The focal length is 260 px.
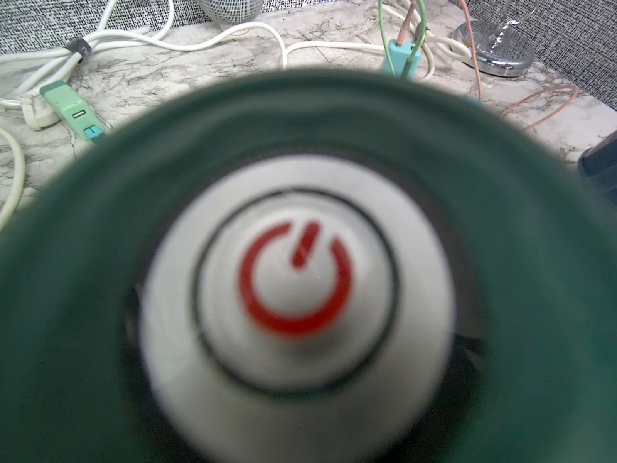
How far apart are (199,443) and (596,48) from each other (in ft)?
2.450

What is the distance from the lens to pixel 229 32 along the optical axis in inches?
15.94

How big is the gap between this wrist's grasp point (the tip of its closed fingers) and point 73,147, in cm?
34.1

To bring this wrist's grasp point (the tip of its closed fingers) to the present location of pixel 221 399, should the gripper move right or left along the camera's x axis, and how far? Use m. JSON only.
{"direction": "left", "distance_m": 0.027}

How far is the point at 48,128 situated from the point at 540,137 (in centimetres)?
62.4

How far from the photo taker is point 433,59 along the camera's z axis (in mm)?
433

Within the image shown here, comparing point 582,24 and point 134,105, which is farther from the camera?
point 582,24

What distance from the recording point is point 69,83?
32.5cm

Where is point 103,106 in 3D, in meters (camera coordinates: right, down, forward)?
(-0.243, -0.139, 0.312)

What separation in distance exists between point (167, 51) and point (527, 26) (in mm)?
671

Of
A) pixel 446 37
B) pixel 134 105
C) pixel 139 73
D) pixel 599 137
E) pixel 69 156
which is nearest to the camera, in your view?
pixel 69 156

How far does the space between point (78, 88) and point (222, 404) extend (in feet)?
1.362

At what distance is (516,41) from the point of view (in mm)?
463

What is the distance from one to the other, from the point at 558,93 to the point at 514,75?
0.248 feet

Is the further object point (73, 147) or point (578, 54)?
point (578, 54)

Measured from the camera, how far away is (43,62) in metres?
0.334

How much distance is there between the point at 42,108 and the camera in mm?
285

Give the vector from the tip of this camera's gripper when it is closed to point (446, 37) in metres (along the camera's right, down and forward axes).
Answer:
(0.255, -0.388, 0.387)

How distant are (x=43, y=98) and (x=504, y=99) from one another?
2.003ft

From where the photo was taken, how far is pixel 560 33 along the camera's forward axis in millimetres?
483

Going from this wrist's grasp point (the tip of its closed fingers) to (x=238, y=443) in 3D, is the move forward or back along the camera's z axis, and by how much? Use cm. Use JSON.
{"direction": "back", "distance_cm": 2.5}

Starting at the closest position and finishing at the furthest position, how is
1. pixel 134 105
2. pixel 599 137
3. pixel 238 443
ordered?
pixel 238 443, pixel 134 105, pixel 599 137

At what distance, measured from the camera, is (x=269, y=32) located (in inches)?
16.73

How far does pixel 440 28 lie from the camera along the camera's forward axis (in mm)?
496

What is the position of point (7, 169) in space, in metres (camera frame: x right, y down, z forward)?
(-0.296, -0.057, 0.259)

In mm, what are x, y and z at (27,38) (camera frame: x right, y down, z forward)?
(-413, -266, 391)

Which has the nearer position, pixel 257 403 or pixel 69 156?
pixel 257 403
